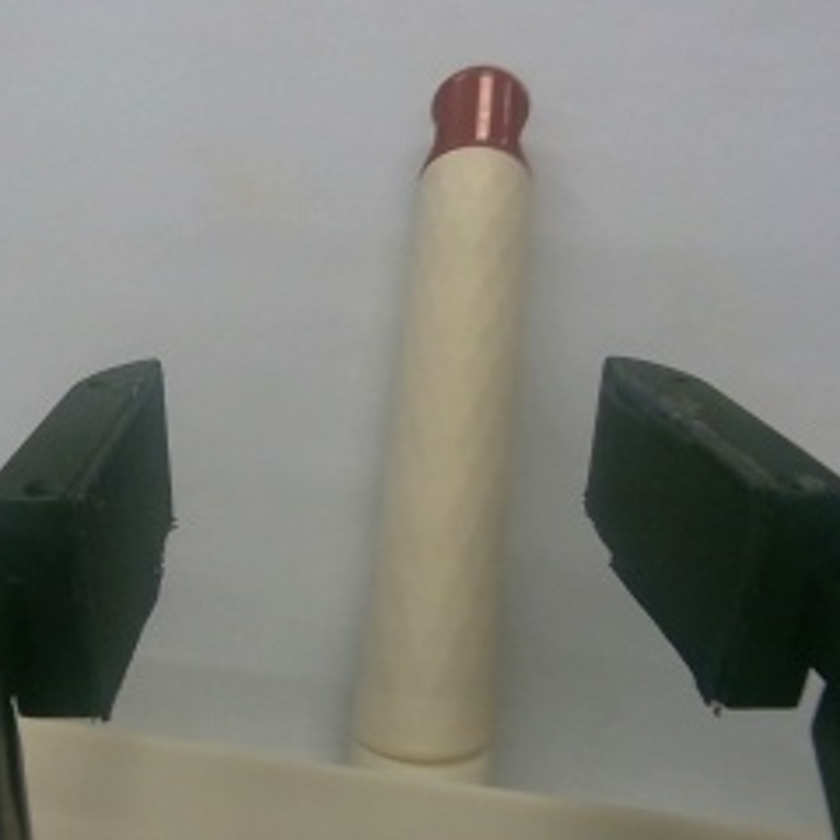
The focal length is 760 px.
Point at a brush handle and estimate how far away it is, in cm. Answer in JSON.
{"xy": [425, 712], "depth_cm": 11.5}
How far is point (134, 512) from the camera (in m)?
0.088
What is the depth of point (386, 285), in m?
0.164
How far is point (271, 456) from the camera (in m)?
0.145
